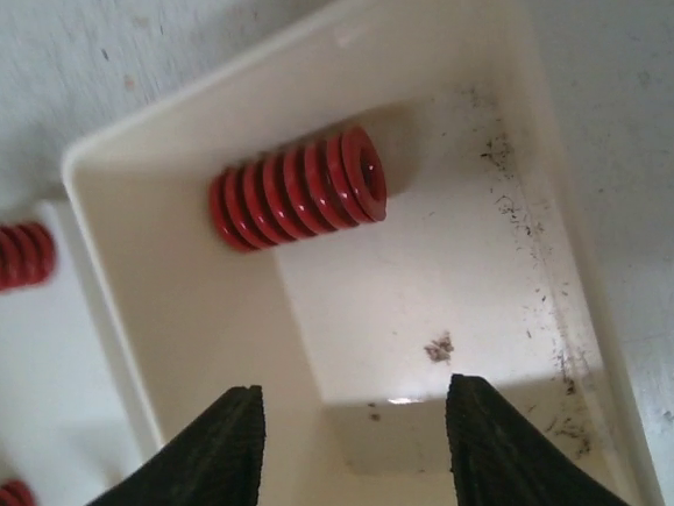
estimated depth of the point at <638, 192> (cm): 13
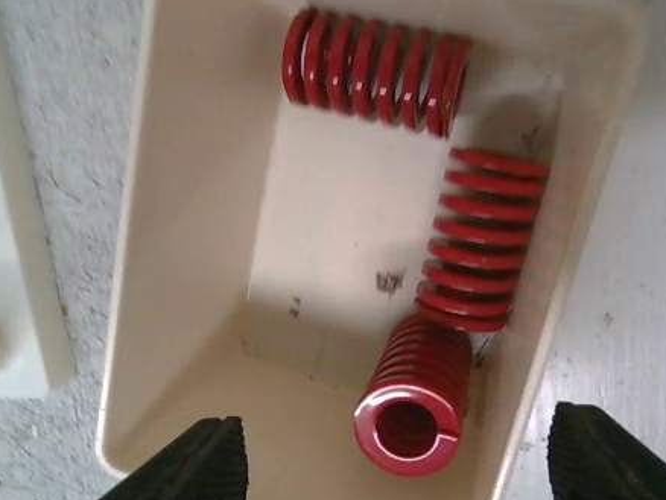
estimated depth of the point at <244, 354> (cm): 23
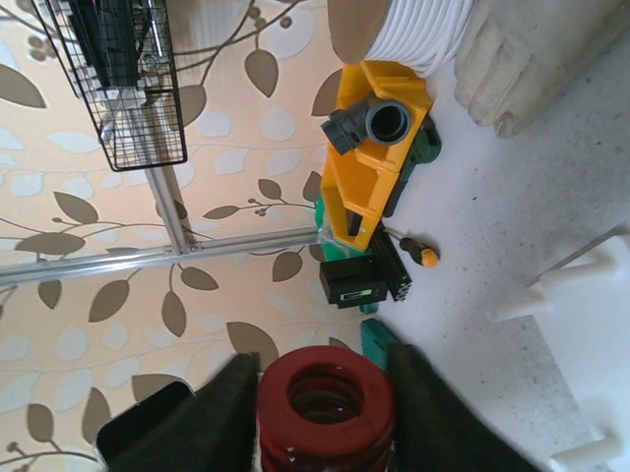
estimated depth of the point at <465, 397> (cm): 53
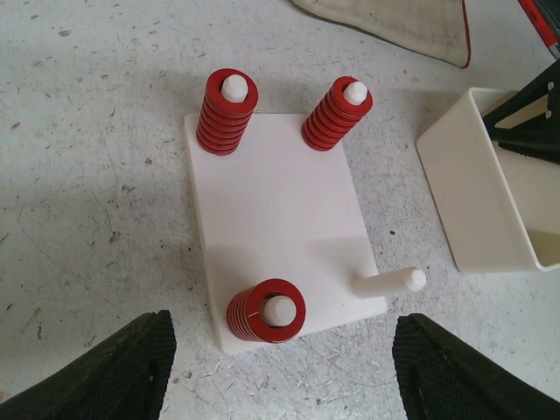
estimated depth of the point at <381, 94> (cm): 33
